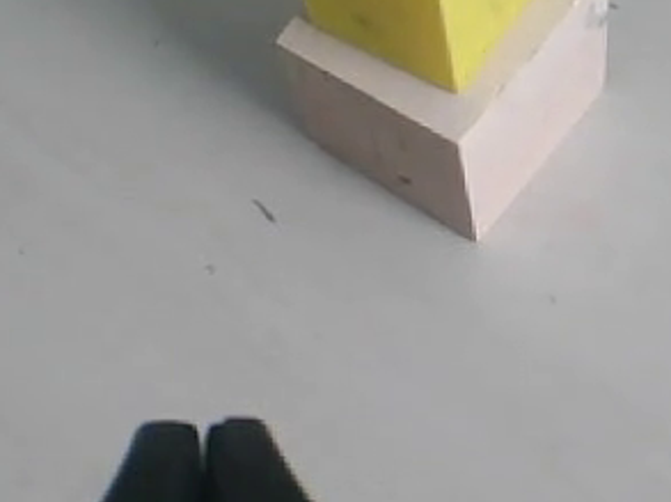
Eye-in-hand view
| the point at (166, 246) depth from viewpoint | 45.9 centimetres. |
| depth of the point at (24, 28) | 52.0 centimetres. |
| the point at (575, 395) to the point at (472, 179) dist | 8.2 centimetres. |
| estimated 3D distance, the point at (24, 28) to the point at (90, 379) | 18.3 centimetres. |
